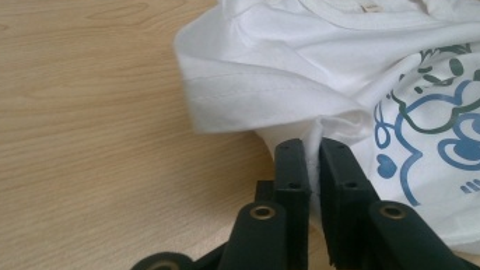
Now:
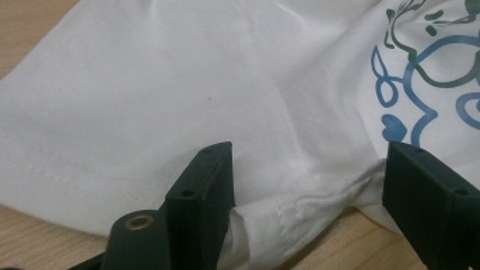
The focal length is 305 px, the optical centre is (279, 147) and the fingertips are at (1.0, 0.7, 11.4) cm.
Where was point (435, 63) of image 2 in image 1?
[421, 114]
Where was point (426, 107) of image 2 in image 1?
[413, 148]
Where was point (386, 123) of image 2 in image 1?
[381, 162]
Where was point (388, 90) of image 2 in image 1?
[383, 134]
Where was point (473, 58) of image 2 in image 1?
[450, 112]
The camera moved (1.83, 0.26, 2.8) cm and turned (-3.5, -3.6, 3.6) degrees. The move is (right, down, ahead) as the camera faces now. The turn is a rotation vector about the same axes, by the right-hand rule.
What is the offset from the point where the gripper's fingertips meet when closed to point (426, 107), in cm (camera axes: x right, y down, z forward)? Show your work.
Same point in image 1: (413, 148)
Lens distortion: small
Without the rotation = (413, 148) rotated by (3.5, 3.6, -3.6) degrees = (436, 120)
Parallax in y = 120 - 107 = 13 px
Pixels from centre = 120 - 147 = -27 px
Depth = (focal length * move down - pixels from centre * move ahead) / parallax = (305 * 0.26 - (-27) * 2.8) / 13 = (79.3 - (-75.6)) / 13 = 154.9 / 13 = 11.9 cm
Right of the camera = (x - centre x) * depth / focal length = (426 - 279) * 11.9 / 305 = 5.7 cm
Down from the camera = (y - centre y) * depth / focal length = (107 - 147) * 11.9 / 305 = -1.6 cm
From the fingertips = (right, down, depth) - fingertips = (5.7, -1.6, 11.9) - (1.0, 0.7, 11.4) = (4.7, -2.3, 0.5) cm
Would the fingertips close on that exact spot? no
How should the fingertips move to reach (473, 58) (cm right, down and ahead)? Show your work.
Same point in image 1: (450, 112)
Lens distortion: small
Without the rotation = (450, 112) rotated by (3.5, 3.6, -3.6) degrees = (475, 79)
Parallax in y = 79 - 58 = 21 px
Pixels from centre = 79 - 147 = -68 px
Depth = (focal length * move down - pixels from centre * move ahead) / parallax = (305 * 0.26 - (-68) * 2.8) / 21 = (79.3 - (-190.4)) / 21 = 269.7 / 21 = 12.8 cm
Right of the camera ~ 8.3 cm
Down from the camera ~ -3.8 cm
From the fingertips = (right, down, depth) - fingertips = (8.3, -3.8, 12.8) - (1.0, 0.7, 11.4) = (7.3, -4.5, 1.4) cm
Would the fingertips close on that exact spot? no
